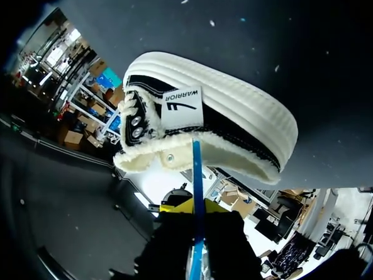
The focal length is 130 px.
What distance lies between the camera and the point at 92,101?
2.206 meters

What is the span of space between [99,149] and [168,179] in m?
2.429

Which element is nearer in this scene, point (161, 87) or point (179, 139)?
point (179, 139)

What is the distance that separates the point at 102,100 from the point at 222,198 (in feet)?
9.848

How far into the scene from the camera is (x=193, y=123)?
0.098 meters

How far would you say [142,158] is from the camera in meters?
0.162

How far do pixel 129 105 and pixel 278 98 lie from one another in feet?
0.504

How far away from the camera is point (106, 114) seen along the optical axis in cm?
278.9

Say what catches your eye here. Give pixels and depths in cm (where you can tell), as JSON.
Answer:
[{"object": "insole", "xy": [196, 170]}, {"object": "shoe", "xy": [207, 122], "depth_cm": 9.6}]

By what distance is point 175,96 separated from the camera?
0.106m

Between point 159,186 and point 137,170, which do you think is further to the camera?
point 159,186

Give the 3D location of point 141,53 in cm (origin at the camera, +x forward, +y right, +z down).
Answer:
(15.7, -6.9, -12.9)

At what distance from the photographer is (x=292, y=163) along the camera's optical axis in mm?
126

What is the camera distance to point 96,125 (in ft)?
8.634

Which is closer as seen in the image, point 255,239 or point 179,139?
point 179,139

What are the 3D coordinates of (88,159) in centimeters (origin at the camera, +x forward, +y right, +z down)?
(318.2, -301.2, 52.8)

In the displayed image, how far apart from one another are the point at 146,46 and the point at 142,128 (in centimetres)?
10.9

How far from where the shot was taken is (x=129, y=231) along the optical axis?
2907 millimetres
